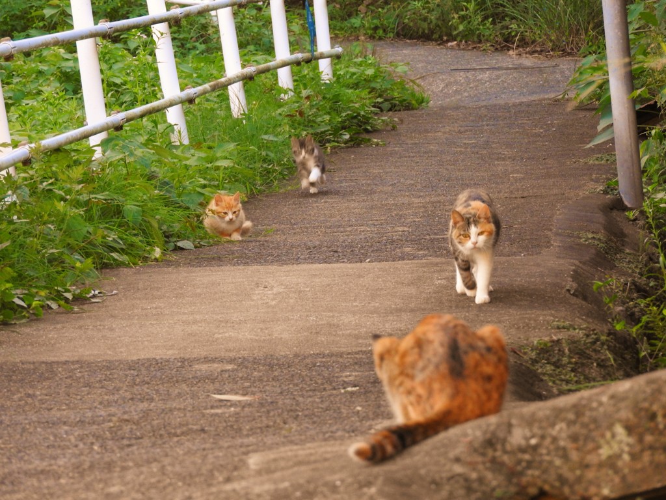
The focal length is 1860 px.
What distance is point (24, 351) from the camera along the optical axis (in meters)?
7.97

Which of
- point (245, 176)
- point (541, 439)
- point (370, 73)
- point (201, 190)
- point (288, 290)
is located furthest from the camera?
point (370, 73)

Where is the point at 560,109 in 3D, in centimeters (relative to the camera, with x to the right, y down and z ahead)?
(250, -154, 2042)

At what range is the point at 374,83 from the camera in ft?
71.2

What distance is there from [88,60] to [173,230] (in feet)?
4.22

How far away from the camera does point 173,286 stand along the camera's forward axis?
1003 centimetres

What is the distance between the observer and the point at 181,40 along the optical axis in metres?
28.0

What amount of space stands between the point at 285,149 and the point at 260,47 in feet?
31.9

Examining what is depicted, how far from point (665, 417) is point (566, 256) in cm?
592

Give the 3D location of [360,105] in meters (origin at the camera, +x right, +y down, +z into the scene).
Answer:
(0.29, -1.49, 19.25)

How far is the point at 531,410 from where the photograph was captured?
14.6 ft

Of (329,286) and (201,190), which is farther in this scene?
(201,190)

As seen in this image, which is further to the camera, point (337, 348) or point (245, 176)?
point (245, 176)

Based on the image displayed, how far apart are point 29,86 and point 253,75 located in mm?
4463

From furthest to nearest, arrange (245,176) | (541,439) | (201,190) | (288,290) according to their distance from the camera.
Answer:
1. (245,176)
2. (201,190)
3. (288,290)
4. (541,439)

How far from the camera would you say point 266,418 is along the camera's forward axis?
6250 mm

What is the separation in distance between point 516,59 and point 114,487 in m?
22.3

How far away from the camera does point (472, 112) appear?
21.1 metres

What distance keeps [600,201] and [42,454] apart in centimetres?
733

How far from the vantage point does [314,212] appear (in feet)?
44.5

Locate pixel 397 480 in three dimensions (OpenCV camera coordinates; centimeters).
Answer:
(15, 53, 432)

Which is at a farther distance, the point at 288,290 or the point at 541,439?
the point at 288,290

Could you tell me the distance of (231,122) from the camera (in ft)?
54.0
